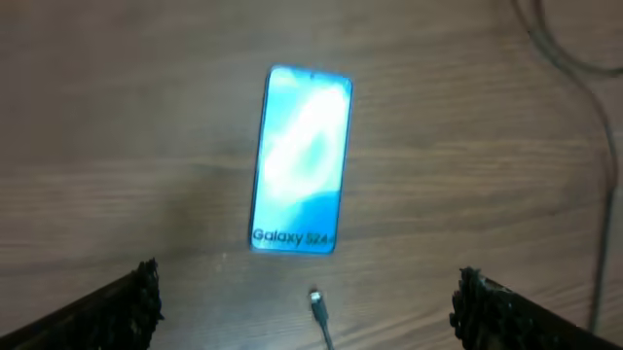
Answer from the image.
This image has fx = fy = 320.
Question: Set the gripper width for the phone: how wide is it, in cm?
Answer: around 7.6cm

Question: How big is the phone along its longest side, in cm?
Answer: around 15.5cm

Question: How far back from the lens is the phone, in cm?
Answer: around 26.9cm

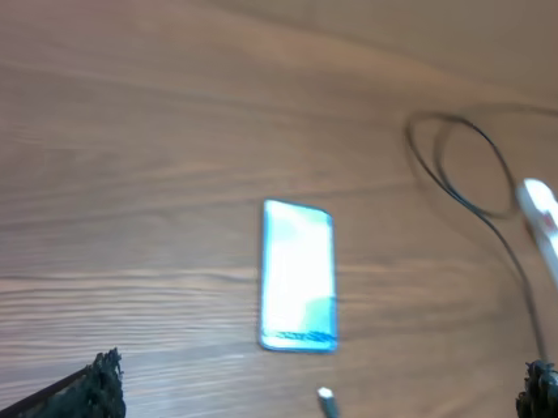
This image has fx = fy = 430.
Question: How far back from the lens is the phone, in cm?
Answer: around 41.6cm

